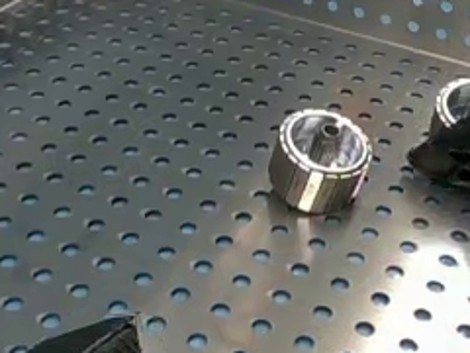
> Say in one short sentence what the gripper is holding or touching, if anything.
The gripper doesn't appear to be holding anything, though the dark part at the right is close to or touching the object at the right edge.
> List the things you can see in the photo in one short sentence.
A perforated metal surface, a ribbed metallic cylinder with an open top, part of a similar object at the right edge, and dark gripper parts at the edges are in view.
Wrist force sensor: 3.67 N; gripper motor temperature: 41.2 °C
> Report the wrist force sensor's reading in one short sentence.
The wrist force sensor reads 3.67 N.
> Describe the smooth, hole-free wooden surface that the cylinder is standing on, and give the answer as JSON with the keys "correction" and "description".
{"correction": "The surface is not smooth wood without holes.", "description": "It is a shiny grey metal surface with many round holes."}
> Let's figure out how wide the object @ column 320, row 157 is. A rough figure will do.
Roughly 3 cm.
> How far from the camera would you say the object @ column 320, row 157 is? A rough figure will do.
Roughly 30 cm.
